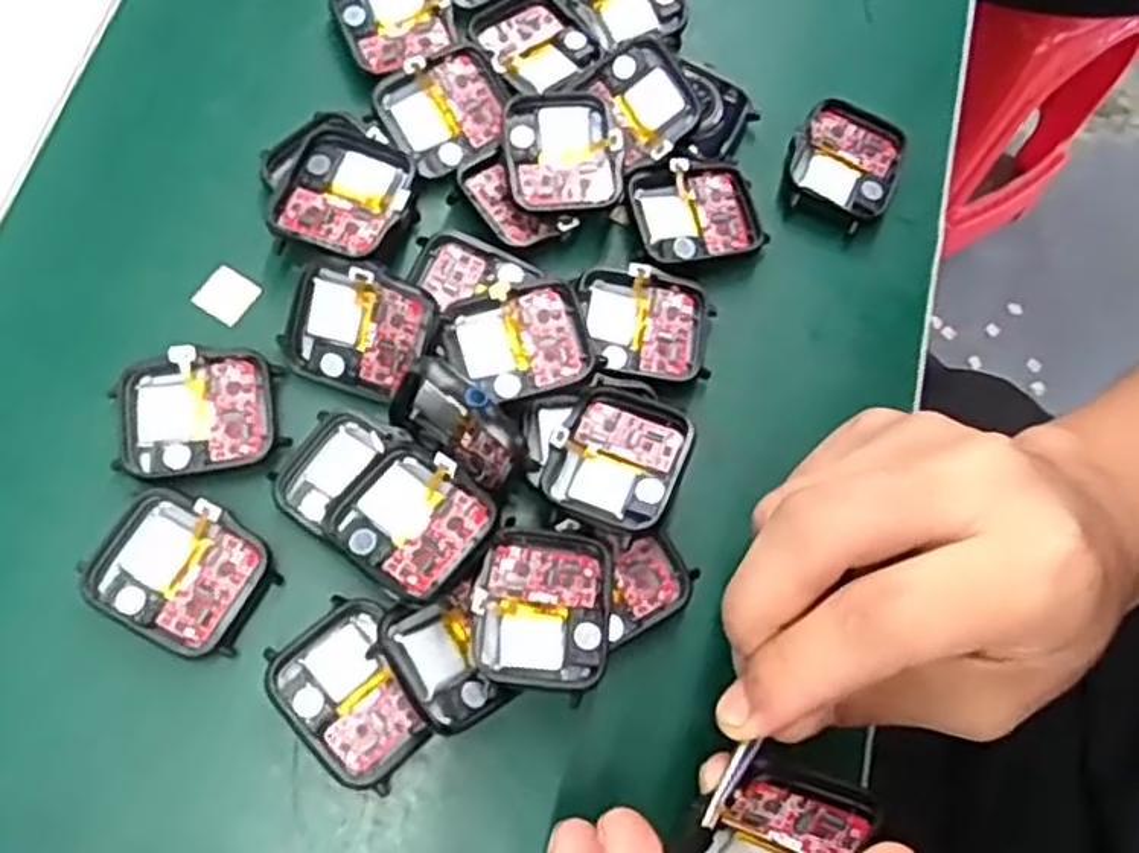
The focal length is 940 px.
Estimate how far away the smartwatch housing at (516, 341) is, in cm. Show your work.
Edges: (442, 353), (583, 318)
Real size ≈ 4.4 cm
Size in the image = √((583 − 442)² + (353 − 318)²) = 145 px
Depth = focal length × real size ÷ size in the image = 940 × 4.4 ÷ 145 = 28.5 cm
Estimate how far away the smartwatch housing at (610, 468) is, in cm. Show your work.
Edges: (526, 438), (695, 438)
Real size ≈ 4.9 cm
Size in the image = 695 − 526 = 169 px
Depth = focal length × real size ÷ size in the image = 940 × 4.9 ÷ 169 = 27.3 cm
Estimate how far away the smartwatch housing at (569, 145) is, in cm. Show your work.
Edges: (502, 151), (623, 151)
Real size ≈ 4.0 cm
Size in the image = 623 − 502 = 121 px
Depth = focal length × real size ÷ size in the image = 940 × 4.0 ÷ 121 = 31.1 cm
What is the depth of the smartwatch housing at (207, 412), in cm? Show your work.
Edges: (119, 412), (276, 412)
Real size ≈ 4.6 cm
Size in the image = 276 − 119 = 157 px
Depth = focal length × real size ÷ size in the image = 940 × 4.6 ÷ 157 = 27.5 cm
